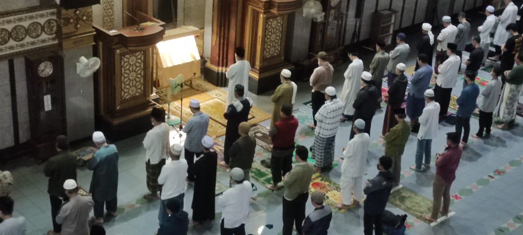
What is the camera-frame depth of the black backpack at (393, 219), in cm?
887.5
